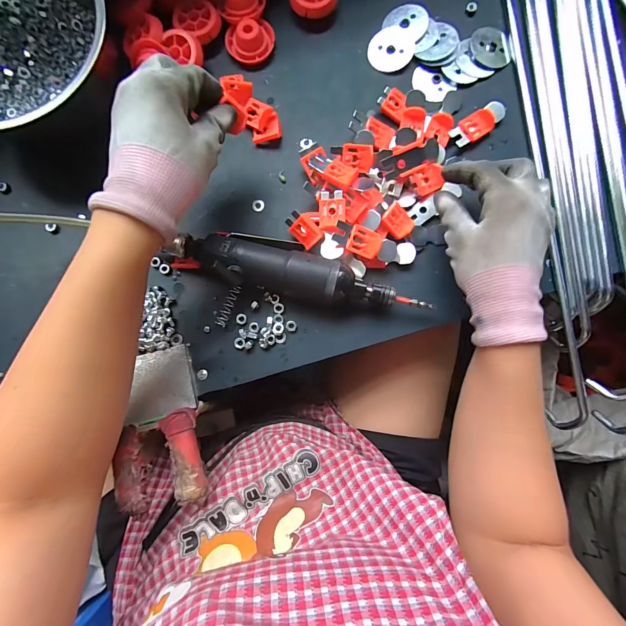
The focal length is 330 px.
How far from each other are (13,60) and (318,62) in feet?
1.008

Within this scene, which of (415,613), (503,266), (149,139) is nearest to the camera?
(415,613)

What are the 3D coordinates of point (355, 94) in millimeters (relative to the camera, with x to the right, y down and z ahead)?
(45, -229, 346)

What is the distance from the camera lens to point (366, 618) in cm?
18.2

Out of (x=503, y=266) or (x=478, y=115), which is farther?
(x=478, y=115)

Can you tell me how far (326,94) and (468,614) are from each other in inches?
17.05

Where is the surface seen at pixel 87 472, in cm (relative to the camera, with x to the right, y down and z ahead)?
(-16.6, 11.7, 24.2)

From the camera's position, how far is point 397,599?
0.635 feet

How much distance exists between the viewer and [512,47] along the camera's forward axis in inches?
13.65

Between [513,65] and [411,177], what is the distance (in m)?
0.173

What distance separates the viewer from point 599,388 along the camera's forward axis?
12.87 inches

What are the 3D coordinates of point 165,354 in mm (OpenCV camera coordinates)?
(-143, 40, 319)

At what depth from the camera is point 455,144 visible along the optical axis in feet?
1.085

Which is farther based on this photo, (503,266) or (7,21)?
(7,21)

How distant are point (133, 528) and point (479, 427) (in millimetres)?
368

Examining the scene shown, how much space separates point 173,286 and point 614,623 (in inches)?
16.24

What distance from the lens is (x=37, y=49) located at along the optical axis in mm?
336

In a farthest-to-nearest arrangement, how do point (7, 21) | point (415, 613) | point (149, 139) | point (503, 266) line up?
point (7, 21), point (503, 266), point (149, 139), point (415, 613)

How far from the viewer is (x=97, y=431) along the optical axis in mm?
250

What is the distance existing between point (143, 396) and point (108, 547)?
219 mm

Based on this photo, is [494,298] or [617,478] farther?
[617,478]

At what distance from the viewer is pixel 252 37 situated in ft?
1.099

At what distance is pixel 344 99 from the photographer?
13.57 inches
